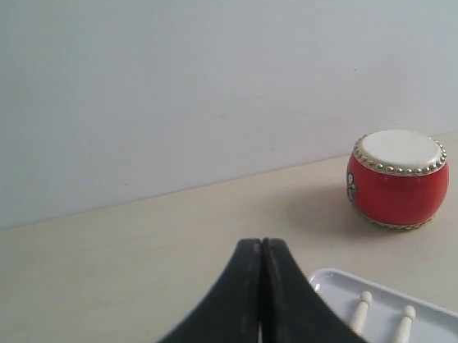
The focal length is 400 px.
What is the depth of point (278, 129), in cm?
70.2
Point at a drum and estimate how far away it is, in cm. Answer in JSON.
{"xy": [398, 166], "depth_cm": 53.4}
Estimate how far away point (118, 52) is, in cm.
55.9
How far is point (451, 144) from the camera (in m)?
0.79
